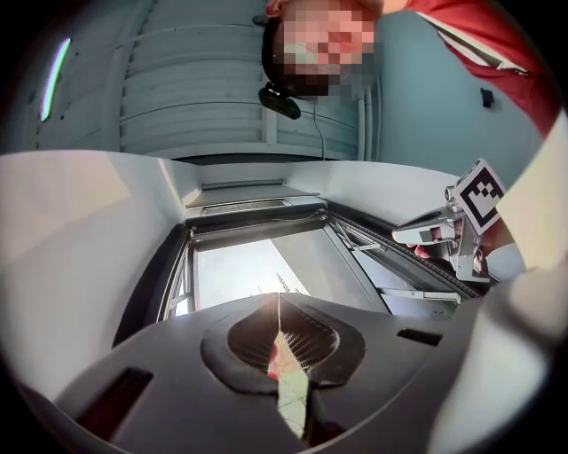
What's the depth to point (357,212) in millimetres?
Answer: 576 millimeters
Depth to point (374,124), please. (Unit: millimetres)
Answer: 1381 millimeters
how far away is the dark bar near (258,223) from the camera in this shot
(Unit: millimetres)
Answer: 570 millimeters
Range to point (161,257) in millimetres?
Answer: 264 millimeters
From the camera's viewpoint, is point (361,277) closer in than point (312,231)?
Answer: yep
What's the depth to point (242,245) in millimetres?
Answer: 575 millimeters
What's the z-distance of point (256,193) from the camera in millimetres?
Answer: 909 millimeters
